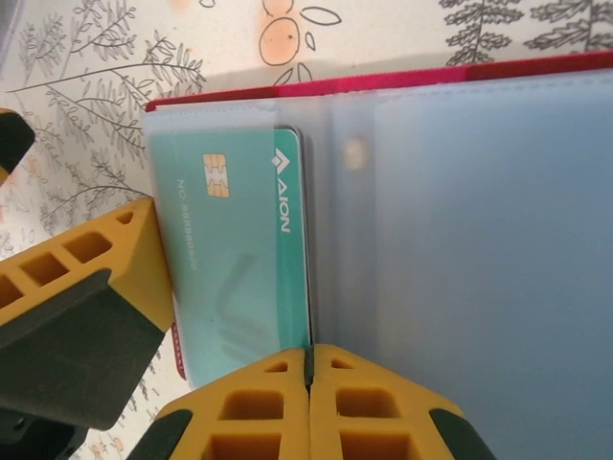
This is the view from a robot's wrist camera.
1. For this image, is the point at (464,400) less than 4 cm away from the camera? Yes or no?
No
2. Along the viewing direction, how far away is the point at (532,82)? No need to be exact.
Approximately 6 cm
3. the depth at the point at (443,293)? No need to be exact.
Approximately 8 cm
